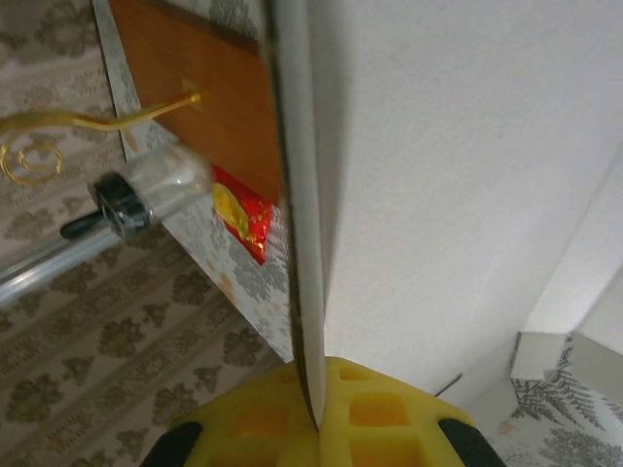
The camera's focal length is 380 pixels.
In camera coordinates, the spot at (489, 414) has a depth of 0.30 metres.
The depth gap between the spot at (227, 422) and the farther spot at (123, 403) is 0.51 metres.
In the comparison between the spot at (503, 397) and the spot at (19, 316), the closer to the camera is the spot at (503, 397).
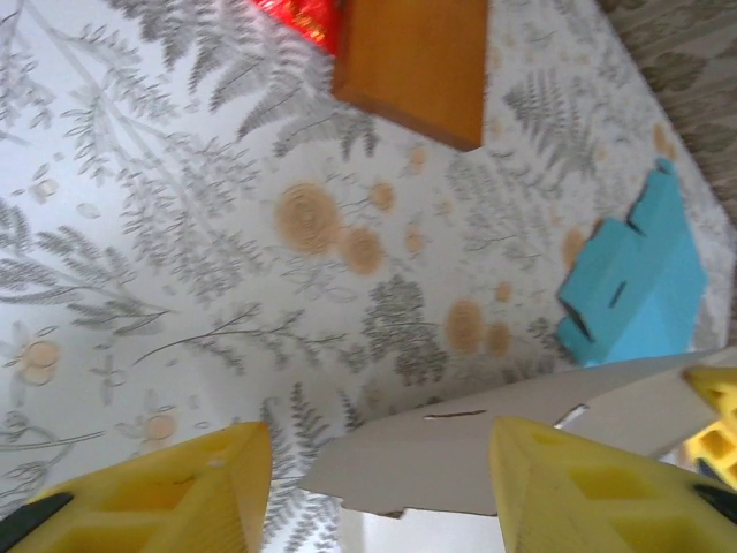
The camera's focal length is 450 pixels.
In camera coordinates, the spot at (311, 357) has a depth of 0.25 metres.
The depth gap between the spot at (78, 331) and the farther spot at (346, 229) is 0.08 metres.
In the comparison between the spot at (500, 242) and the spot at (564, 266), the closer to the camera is the spot at (500, 242).
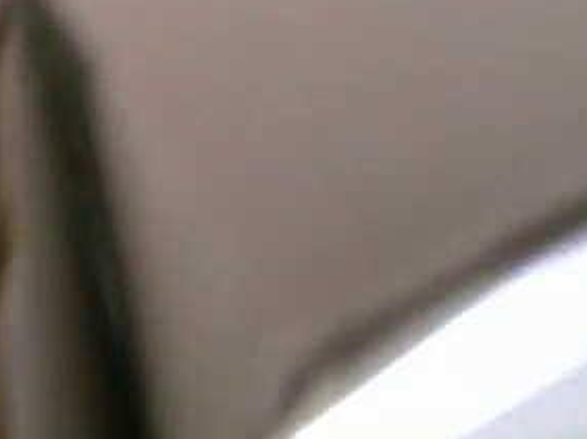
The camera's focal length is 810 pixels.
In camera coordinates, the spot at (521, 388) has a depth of 0.14 metres.
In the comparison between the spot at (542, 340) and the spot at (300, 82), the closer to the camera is the spot at (300, 82).
